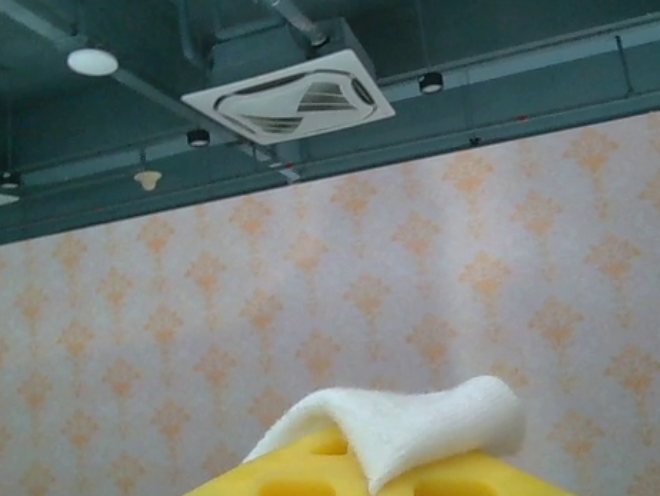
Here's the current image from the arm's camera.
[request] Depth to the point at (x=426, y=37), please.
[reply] 11 ft.
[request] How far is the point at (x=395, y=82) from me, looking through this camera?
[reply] 11 ft.
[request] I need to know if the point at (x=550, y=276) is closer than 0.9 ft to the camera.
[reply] No.
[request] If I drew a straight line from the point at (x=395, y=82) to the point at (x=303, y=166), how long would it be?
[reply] 3 ft.
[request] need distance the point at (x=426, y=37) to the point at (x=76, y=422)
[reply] 10 ft.
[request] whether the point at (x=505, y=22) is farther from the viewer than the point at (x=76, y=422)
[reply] Yes.
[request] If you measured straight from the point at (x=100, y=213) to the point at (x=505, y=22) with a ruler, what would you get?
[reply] 11 ft.
